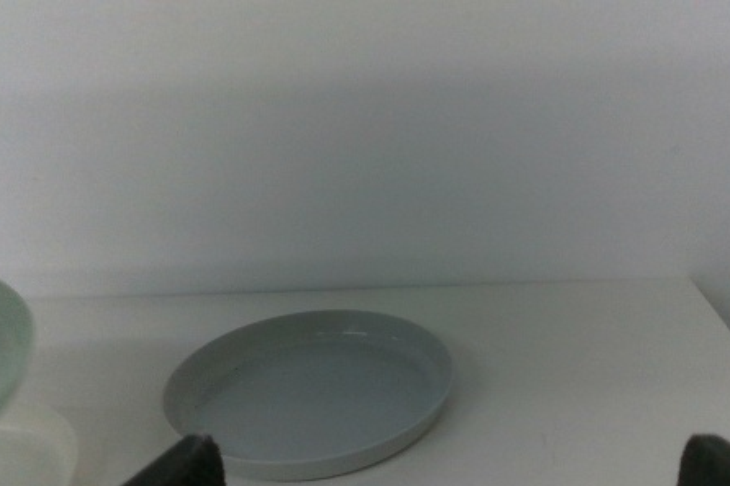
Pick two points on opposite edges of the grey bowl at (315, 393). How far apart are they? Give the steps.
True size ≈ 18.1 cm
Edges: (168, 419), (452, 372)
Apparent size = √((452 - 168)² + (419 - 372)²) = 288 px
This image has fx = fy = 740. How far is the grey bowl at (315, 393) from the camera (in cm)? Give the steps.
Distance = focal length × true size / apparent size = 740 × 18.1 / 288 = 46.5 cm
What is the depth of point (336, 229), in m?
0.65
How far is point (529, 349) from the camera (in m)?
0.55
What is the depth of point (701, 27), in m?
0.56
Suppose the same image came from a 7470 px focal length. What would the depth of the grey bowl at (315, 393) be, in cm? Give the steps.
Distance = focal length × true size / apparent size = 7470 × 18.1 / 288 = 469.5 cm
